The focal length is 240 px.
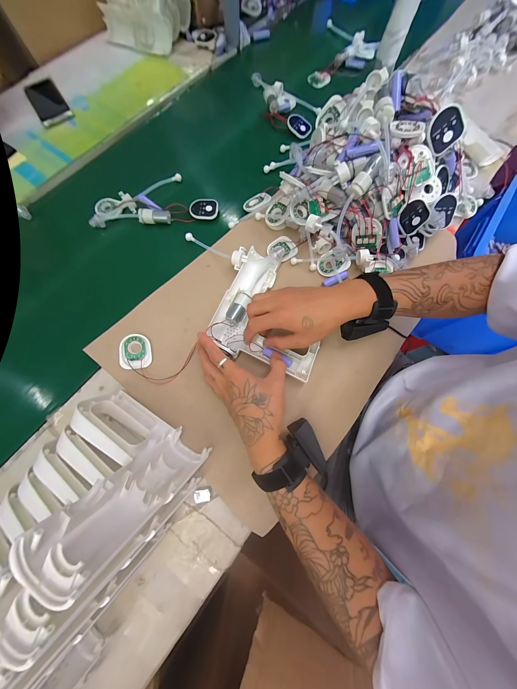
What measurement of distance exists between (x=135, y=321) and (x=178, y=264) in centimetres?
26.4

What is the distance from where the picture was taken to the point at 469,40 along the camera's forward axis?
1.971 feet

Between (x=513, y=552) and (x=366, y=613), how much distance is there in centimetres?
15.6

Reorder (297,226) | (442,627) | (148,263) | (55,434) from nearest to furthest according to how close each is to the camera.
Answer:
(442,627) < (55,434) < (297,226) < (148,263)

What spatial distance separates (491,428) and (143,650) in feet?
1.56

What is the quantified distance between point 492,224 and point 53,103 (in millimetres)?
1105

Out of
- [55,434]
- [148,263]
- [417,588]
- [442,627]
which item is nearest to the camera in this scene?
[442,627]

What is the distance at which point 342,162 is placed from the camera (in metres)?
0.37

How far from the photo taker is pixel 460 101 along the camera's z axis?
1.958ft

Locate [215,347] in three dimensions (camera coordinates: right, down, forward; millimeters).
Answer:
(-63, 4, 351)

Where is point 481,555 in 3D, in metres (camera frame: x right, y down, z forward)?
(0.173, 0.164, 0.183)

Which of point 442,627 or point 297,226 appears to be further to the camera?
point 297,226

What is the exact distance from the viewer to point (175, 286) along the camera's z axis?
0.43m

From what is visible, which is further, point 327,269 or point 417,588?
point 327,269

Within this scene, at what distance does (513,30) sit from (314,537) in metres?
1.31

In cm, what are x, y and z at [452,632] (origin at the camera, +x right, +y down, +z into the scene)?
(15.4, 22.9, 18.8)

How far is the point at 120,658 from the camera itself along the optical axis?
0.29 m

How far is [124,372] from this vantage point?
0.39 m

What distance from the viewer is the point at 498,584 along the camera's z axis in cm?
16.5

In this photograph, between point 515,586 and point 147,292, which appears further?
point 147,292

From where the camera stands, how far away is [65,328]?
57.7 cm

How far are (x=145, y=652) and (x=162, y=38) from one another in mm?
1249

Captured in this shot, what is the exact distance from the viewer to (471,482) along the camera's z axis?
223mm
